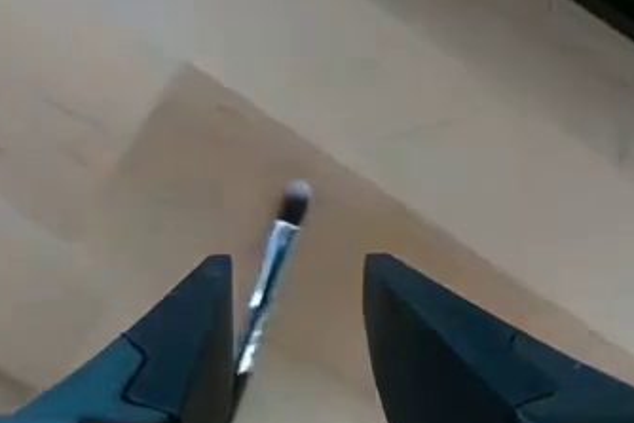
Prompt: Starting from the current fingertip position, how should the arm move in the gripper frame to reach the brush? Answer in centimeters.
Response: left: 0.2 cm / up: 0.8 cm / forward: 2.0 cm

